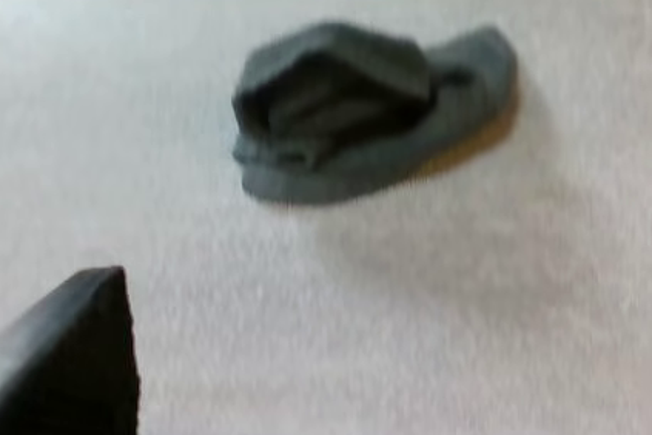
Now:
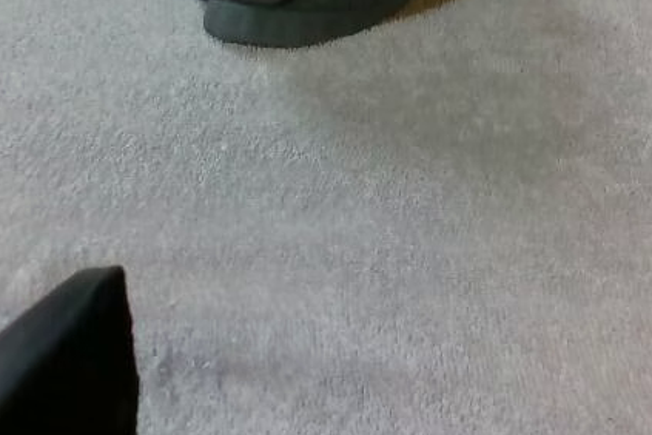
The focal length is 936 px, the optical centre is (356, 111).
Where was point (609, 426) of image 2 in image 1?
out of view
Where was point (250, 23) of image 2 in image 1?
[284, 185]
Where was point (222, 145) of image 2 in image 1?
[258, 291]
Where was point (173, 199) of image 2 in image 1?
[215, 339]
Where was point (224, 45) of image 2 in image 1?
[259, 202]
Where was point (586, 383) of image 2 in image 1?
out of view
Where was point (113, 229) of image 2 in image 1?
[162, 364]
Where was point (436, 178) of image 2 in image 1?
[445, 324]
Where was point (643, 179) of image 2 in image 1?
[623, 329]
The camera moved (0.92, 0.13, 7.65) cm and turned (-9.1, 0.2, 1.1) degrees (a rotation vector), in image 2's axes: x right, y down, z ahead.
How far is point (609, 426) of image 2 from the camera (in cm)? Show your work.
In image 1: out of view, so can't triangulate
Depth ≈ 33.7 cm
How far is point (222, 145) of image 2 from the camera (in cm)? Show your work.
In image 1: (258, 291)
Lens distortion: small
Corrected for the turn = (258, 291) rotated by (9.1, -0.2, -1.1) degrees = (258, 142)
Shift in x = 258 - 222 = 36 px
Pixels from centre = 258 - 356 = -98 px
Depth = (focal length * move right - pixels from centre * move ahead) / shift = (936 * 0.92 - (-98) * 7.65) / 36 = (861.12 - (-749.7)) / 36 = 1610.82 / 36 = 44.7 cm
